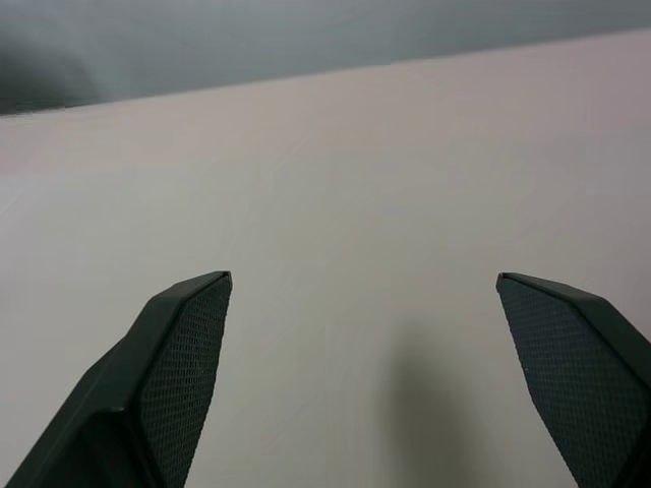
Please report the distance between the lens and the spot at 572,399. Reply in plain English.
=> It's 7.2cm away.
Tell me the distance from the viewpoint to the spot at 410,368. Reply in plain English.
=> Depth: 14.3cm.
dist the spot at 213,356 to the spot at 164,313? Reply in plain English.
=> It's about 2.1cm.
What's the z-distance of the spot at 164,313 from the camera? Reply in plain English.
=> Depth: 7.1cm.
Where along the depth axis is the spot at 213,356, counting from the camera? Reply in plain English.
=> I'd say 8.7cm.
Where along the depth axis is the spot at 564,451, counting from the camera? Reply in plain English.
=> The depth is 7.4cm.
